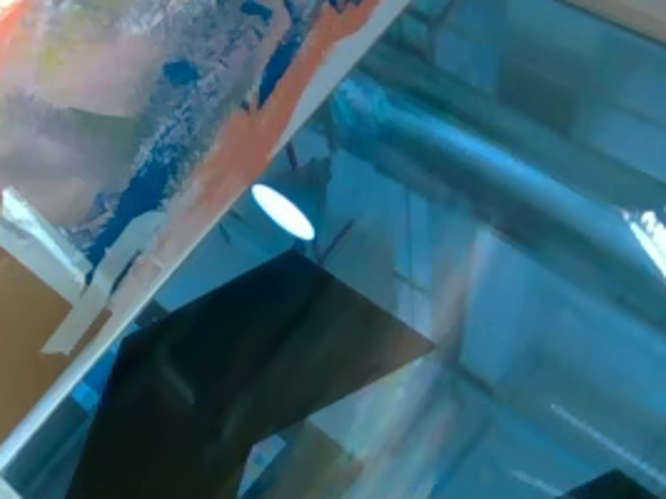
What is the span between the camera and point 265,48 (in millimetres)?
888

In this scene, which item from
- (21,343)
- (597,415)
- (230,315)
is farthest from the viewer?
(597,415)

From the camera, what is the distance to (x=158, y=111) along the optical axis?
790mm

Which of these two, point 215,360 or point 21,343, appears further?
point 215,360

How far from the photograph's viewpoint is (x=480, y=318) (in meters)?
3.055

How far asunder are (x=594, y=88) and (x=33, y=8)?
2.303 meters

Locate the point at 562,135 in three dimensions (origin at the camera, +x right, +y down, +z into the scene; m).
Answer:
(0.707, -0.354, 2.740)

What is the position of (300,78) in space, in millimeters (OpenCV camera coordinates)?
(-43, -202, 984)

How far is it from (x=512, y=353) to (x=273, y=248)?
85.13 inches

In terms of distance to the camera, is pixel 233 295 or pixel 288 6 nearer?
pixel 288 6

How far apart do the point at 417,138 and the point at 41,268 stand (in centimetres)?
234.8

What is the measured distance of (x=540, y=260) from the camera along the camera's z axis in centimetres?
289.0

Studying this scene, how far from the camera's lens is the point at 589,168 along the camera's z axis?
272.5 cm

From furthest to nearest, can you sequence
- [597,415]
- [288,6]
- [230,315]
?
[597,415]
[230,315]
[288,6]

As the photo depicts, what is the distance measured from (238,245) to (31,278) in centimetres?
31.7

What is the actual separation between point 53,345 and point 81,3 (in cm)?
38.2

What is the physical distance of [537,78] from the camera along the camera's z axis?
2728mm

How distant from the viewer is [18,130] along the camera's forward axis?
646mm

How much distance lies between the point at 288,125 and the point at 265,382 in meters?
0.319

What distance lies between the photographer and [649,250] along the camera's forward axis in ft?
8.845

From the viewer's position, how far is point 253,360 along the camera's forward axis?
0.947 m

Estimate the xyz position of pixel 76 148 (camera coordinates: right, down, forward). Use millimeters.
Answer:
(-234, -92, 717)
